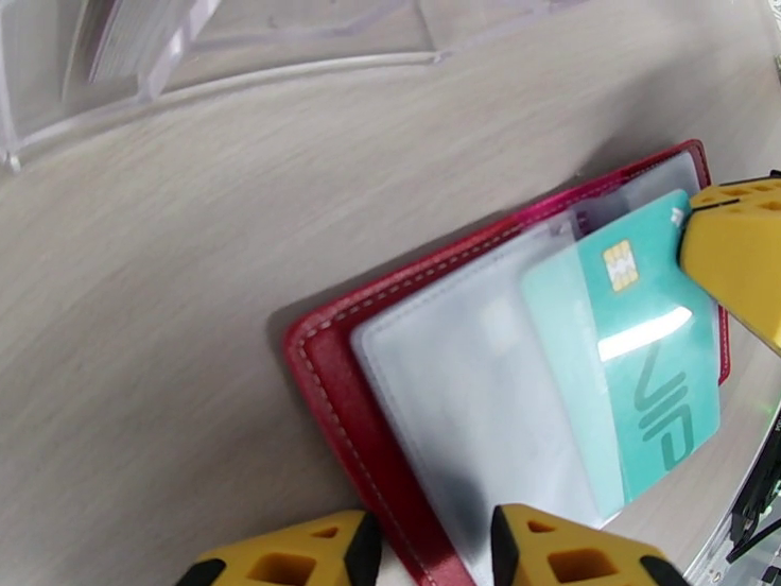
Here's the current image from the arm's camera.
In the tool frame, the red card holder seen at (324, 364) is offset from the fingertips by 0.019m left, 0.041m up and 0.009m forward.
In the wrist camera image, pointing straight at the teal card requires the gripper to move up.
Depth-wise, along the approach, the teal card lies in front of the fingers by 0.035m.
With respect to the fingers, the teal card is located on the right.
